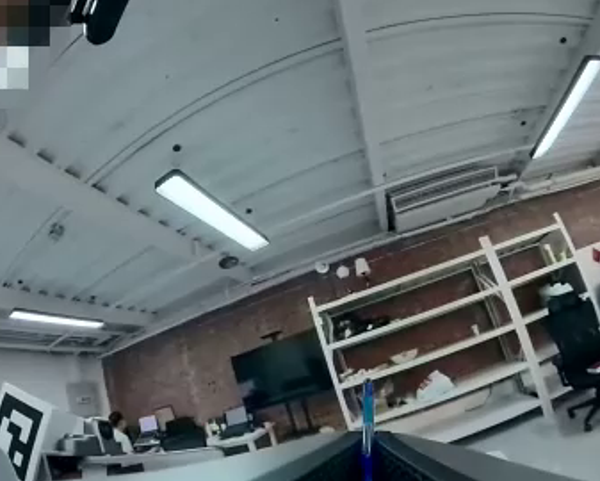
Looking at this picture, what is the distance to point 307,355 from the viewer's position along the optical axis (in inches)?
117.58

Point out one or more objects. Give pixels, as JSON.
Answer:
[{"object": "stick", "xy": [367, 480]}]

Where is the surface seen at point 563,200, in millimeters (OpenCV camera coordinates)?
(3514, -804, 2672)

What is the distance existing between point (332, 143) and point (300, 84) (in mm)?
602

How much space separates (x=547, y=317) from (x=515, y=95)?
2.041 m

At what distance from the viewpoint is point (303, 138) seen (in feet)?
6.842

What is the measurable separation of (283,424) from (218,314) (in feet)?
6.140

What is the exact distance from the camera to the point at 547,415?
57.39 inches

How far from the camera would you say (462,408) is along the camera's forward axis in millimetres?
2244

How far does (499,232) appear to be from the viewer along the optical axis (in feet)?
9.484

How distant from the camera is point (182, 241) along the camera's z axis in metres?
2.829

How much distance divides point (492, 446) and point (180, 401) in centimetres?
435.5

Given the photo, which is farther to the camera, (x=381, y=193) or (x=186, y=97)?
(x=381, y=193)

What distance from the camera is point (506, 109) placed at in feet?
6.385

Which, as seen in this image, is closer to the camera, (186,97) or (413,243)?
(186,97)

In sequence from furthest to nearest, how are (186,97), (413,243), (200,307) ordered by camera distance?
(200,307) → (413,243) → (186,97)

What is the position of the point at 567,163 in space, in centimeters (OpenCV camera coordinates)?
(358.5, -137.6, 268.5)

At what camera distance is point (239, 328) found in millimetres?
3778
